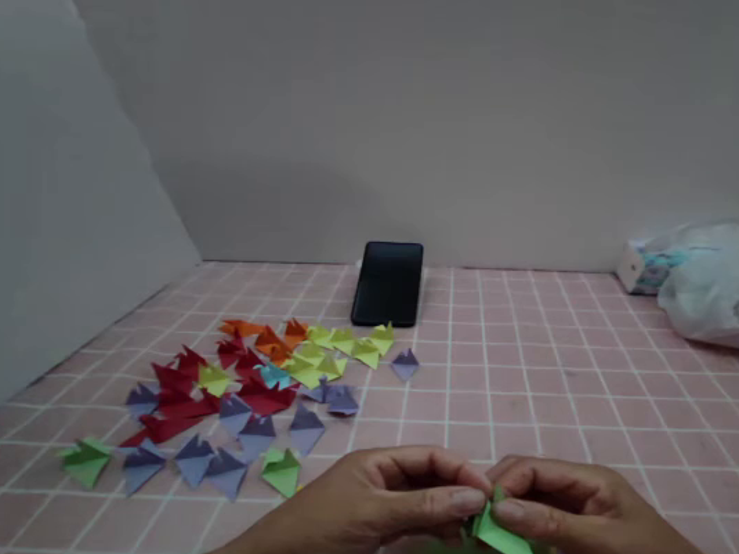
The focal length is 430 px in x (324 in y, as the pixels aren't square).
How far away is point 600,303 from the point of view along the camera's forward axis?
1.767ft

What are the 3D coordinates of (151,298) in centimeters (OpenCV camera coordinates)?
(-27.8, 4.5, 62.5)

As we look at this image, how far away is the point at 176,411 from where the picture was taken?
1.298 ft

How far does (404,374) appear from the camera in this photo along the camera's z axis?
42.3 centimetres

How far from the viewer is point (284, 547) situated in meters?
0.169

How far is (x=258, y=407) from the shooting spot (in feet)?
1.281

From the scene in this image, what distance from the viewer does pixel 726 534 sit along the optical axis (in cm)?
22.2

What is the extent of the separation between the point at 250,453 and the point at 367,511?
19.2cm

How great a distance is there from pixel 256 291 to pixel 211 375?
0.680 ft

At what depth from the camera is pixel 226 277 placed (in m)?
0.679

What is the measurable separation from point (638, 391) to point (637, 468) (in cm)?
11.2

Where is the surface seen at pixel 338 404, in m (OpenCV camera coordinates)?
(-0.029, 0.152, 0.377)

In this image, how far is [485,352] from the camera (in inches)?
17.87

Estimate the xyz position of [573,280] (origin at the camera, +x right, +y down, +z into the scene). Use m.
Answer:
(0.302, 0.003, 0.613)

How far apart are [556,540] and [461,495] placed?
53mm

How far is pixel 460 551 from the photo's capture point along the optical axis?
229 millimetres
